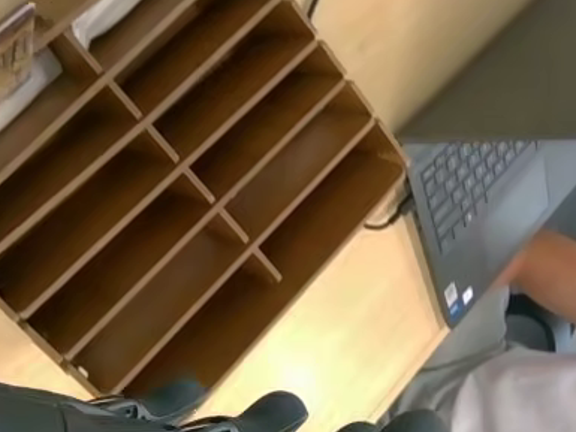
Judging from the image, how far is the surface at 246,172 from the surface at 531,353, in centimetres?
68.9 centimetres
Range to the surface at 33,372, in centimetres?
38.8 centimetres
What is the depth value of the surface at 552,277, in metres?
0.797 metres
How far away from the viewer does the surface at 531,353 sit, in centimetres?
87.8 centimetres
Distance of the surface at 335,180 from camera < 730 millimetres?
Yes
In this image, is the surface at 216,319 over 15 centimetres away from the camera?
Yes
